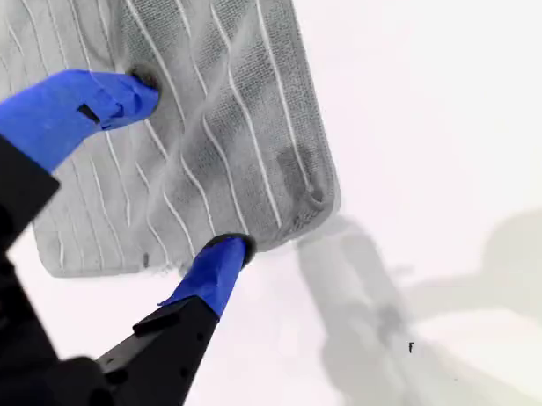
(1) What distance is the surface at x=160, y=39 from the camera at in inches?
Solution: Its depth is about 8in.
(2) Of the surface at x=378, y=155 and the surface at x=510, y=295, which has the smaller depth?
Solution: Pretty sure it's the surface at x=510, y=295.
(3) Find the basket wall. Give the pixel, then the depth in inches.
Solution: I can't find the basket wall in this picture.
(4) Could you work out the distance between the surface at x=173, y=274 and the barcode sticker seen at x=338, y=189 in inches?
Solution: This image doesn't seem to have a barcode sticker in it.
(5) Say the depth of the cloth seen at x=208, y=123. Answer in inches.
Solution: I'd say 8in.
